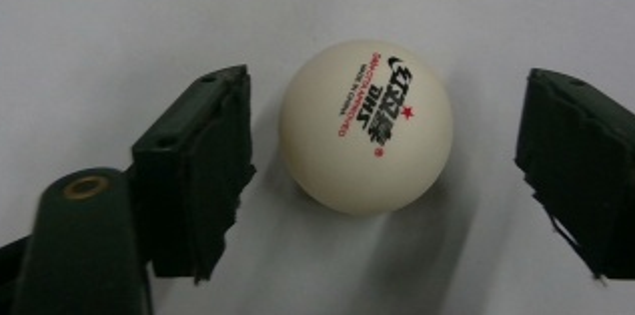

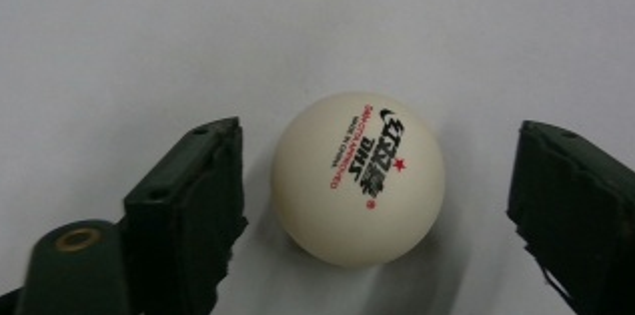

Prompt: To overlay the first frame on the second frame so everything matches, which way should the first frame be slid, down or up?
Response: down

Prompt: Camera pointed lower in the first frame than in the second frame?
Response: yes

